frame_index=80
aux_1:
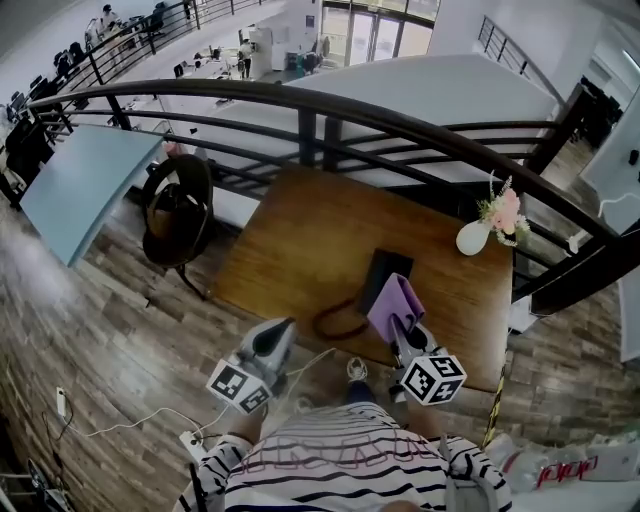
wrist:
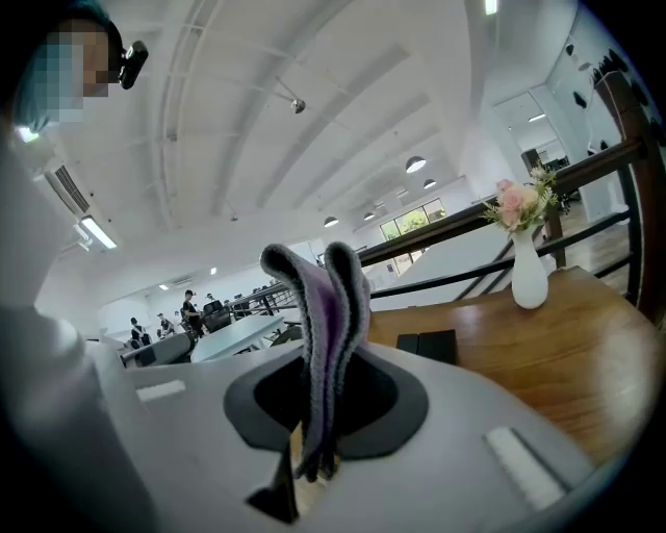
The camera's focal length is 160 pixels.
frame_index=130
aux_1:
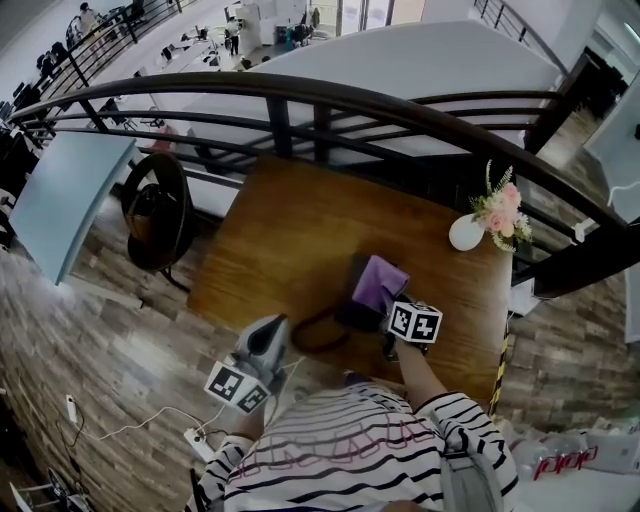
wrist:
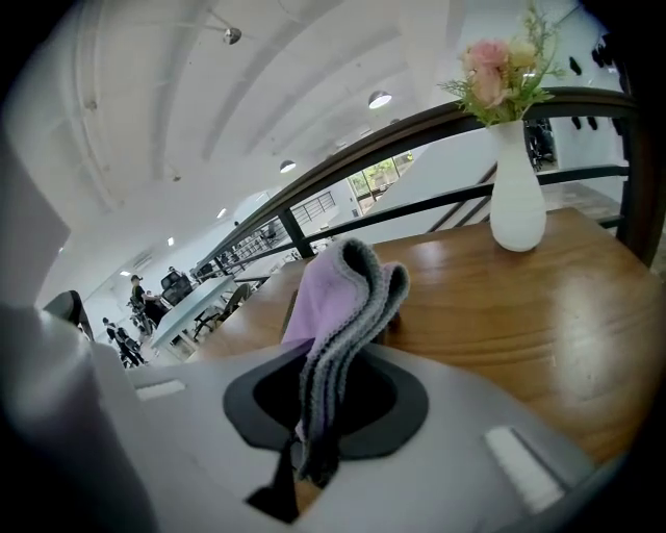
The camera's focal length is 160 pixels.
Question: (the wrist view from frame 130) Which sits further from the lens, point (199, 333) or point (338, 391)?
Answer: Point (199, 333) is further away.

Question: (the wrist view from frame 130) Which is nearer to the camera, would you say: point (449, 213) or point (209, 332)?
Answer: point (449, 213)

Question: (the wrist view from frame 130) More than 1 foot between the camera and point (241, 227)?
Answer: Yes.

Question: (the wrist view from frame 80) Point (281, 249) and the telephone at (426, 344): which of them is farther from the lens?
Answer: Farther: the telephone at (426, 344)

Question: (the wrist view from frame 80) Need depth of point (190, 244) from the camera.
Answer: It's 13.9 feet away.

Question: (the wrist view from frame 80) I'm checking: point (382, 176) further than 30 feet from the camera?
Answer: No.

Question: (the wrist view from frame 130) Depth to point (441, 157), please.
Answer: Roughly 4.1 feet.

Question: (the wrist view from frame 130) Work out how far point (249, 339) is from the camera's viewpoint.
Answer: 1.2 feet from the camera.

